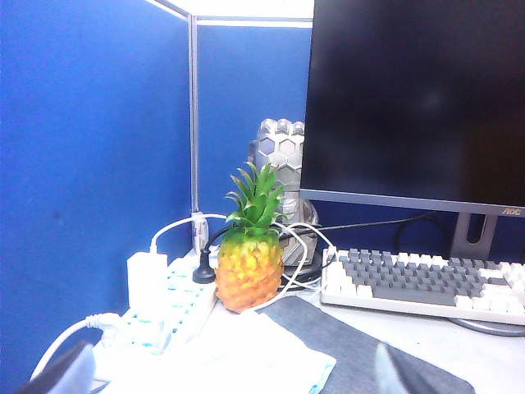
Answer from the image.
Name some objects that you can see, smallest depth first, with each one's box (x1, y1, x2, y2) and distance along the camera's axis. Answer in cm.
1. white cloth: [104, 312, 336, 394], 37.7 cm
2. white cable: [30, 313, 121, 380], 42.1 cm
3. white power strip: [94, 251, 217, 381], 44.2 cm
4. gray mat: [261, 296, 475, 394], 45.4 cm
5. white power adapter: [127, 252, 168, 314], 49.3 cm
6. black computer monitor: [301, 0, 525, 218], 51.7 cm
7. pineapple: [216, 163, 283, 313], 52.1 cm
8. black cable: [447, 318, 525, 337], 53.8 cm
9. black plug: [193, 248, 216, 284], 57.9 cm
10. white gray keyboard: [321, 249, 525, 325], 59.0 cm
11. gray robotic hand: [249, 119, 318, 266], 61.4 cm
12. black cable: [394, 216, 449, 258], 71.3 cm
13. white plug: [191, 212, 208, 255], 73.4 cm

